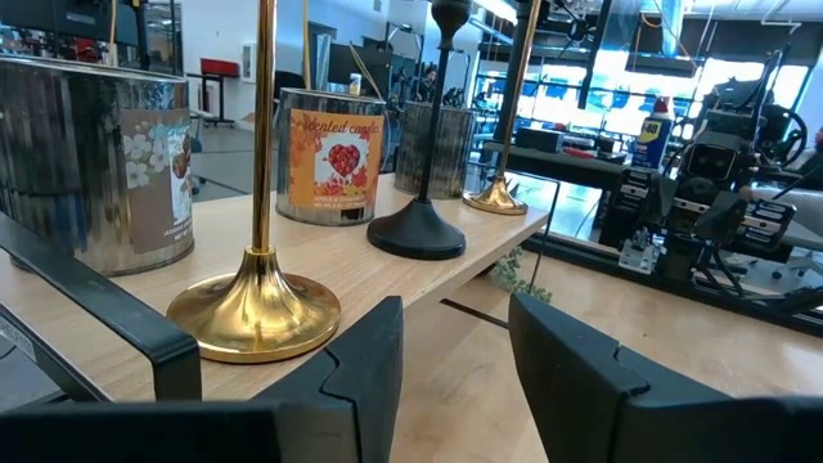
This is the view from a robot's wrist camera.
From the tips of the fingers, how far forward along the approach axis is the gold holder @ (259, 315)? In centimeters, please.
3.2 centimeters along the approach axis.
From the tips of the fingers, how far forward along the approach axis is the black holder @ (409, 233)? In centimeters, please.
15.4 centimeters along the approach axis.
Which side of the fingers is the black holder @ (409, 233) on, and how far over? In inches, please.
Maybe 0.6 inches to the left.
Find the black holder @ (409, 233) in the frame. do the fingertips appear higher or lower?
In the frame, the fingertips appear lower than the black holder @ (409, 233).
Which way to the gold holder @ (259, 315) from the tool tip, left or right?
Easy: left.
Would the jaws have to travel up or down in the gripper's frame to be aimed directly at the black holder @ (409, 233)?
You'd move down.
